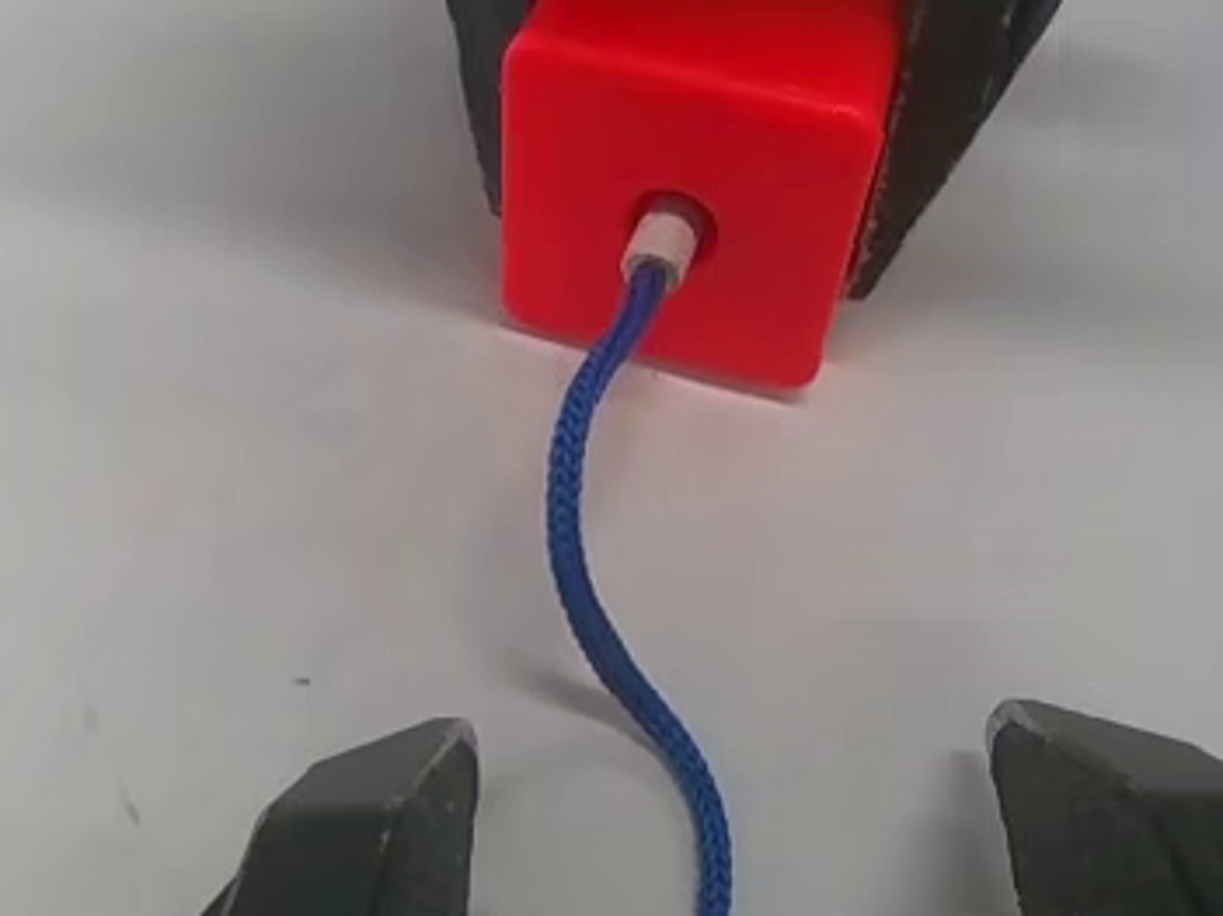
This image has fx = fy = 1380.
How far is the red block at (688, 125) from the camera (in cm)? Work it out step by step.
Real span ≈ 2.9 cm
Opposite edges: (503, 86), (875, 166)
Span in the image = √((875 - 503)² + (166 - 86)²) = 381 px
Depth = focal length × real span / span in the image = 1380 × 2.9 / 381 = 10.5 cm
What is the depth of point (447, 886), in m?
0.085
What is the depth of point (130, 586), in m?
0.107
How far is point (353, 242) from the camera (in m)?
0.128
